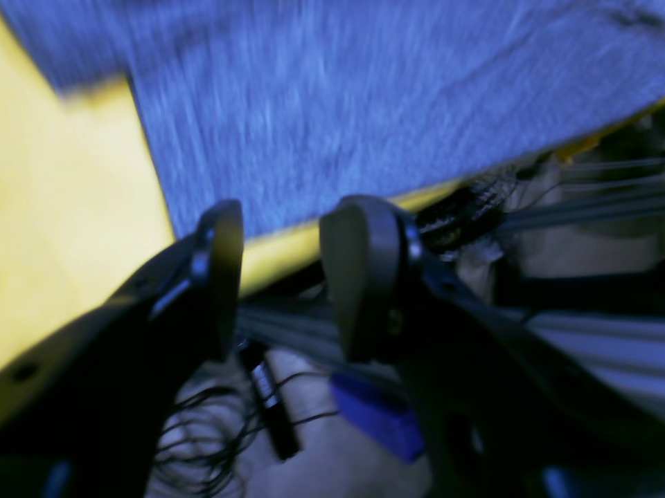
I'd like the distance from the camera to the spot at pixel (381, 144).
A: 301 millimeters
B: 149 millimeters
C: 212 millimeters
C: 212 millimeters

I'd like the distance from the camera to the spot at pixel (6, 335).
A: 135 millimeters
B: 258 millimeters
A: 135 millimeters

I'd like the distance from the camera to the spot at pixel (542, 270).
A: 666 millimeters
B: 1024 millimeters
C: 433 millimeters
D: 1576 millimeters
D: 1576 millimeters

I'd like the distance from the camera to the spot at pixel (420, 97).
A: 224 millimeters
B: 132 millimeters
A: 224 millimeters

I'd like the distance from the camera to the spot at pixel (73, 186).
A: 242 millimeters
B: 148 millimeters
C: 55 millimeters
D: 91 millimeters
B: 148 millimeters

I'd like the distance from the camera to the spot at pixel (158, 168).
A: 162 millimeters
B: 79 millimeters
A: 162 millimeters

i need the depth for the spot at pixel (238, 171)
A: 369 millimeters
B: 769 millimeters
C: 177 millimeters
C: 177 millimeters

